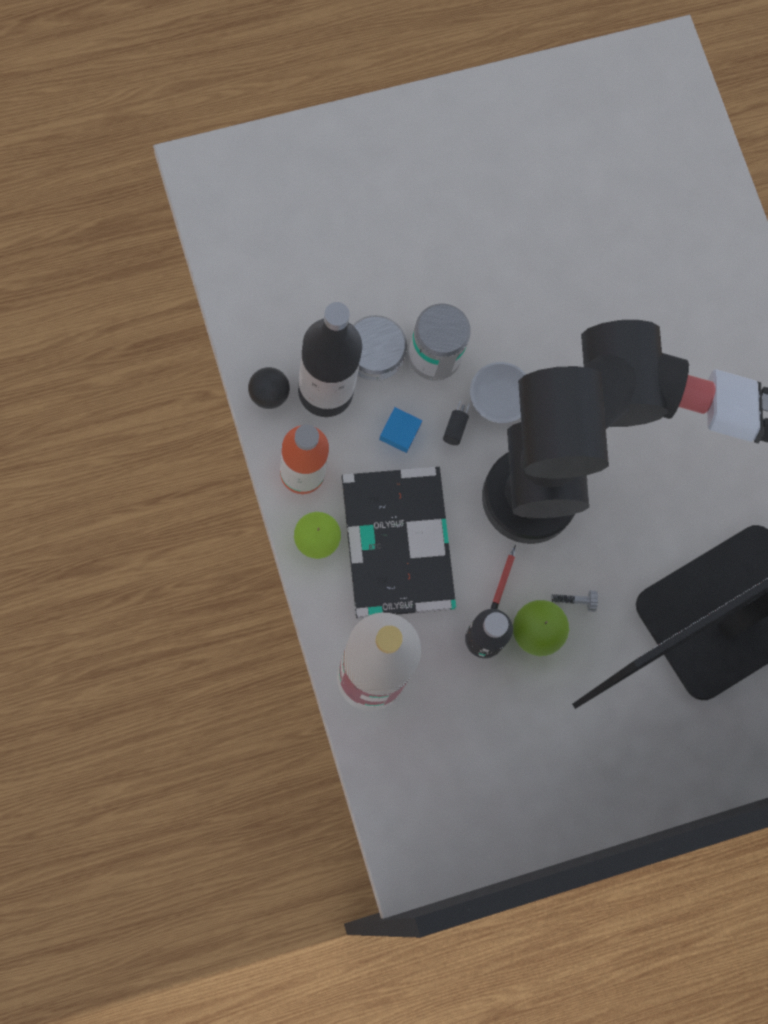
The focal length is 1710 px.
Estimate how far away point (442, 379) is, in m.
2.351
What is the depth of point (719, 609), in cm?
181.3
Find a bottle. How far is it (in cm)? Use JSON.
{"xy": [488, 633], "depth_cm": 216.6}
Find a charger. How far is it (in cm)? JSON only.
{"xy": [456, 426], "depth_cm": 230.7}
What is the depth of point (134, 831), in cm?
290.7
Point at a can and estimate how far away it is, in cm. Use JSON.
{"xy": [380, 347], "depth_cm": 232.3}
